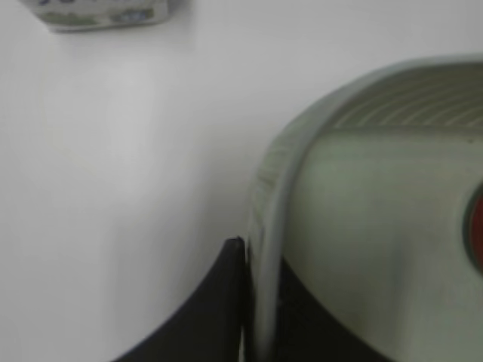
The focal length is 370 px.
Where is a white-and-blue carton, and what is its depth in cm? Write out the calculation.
Location: (98, 14)
Edge pixels: (35, 16), (167, 16)
Size in the image = 167 - 35 = 132 px
True size ≈ 6.3 cm
Depth = focal length × true size / size in the image = 370 × 6.3 / 132 = 17.7 cm
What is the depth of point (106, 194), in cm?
20.5
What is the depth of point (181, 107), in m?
0.21
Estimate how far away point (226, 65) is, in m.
0.21
